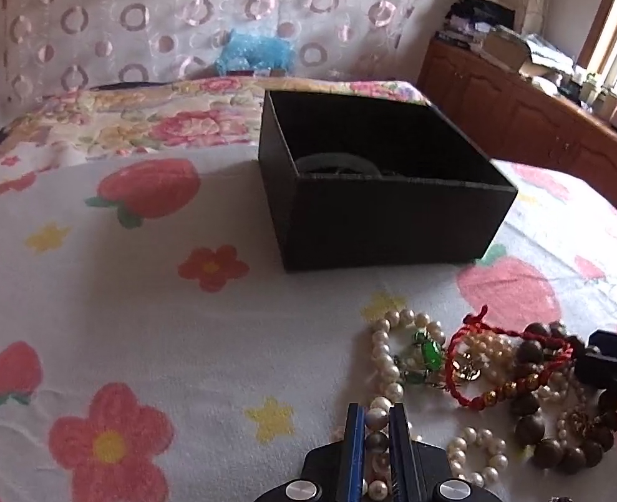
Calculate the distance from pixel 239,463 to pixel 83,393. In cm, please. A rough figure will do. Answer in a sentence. A string stretched from pixel 239,463 to pixel 83,393 would measure 7 centimeters.
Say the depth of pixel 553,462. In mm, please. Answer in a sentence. Pixel 553,462 appears at a camera distance of 120 millimeters.
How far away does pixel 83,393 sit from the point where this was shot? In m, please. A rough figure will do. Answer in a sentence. Relative to the camera, pixel 83,393 sits at a depth of 0.13 meters.
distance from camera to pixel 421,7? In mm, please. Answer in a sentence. The camera is separated from pixel 421,7 by 1798 millimeters.
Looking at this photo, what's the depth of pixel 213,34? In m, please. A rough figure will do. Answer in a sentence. Pixel 213,34 has a depth from the camera of 1.70 meters.
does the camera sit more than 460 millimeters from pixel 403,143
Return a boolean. false
